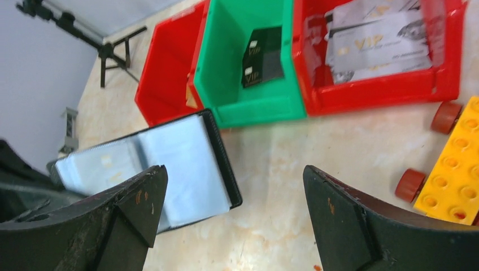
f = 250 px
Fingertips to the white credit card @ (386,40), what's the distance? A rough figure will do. 9 inches
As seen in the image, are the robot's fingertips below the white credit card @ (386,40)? yes
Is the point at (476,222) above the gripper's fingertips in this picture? no
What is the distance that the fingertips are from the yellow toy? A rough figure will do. 6 inches
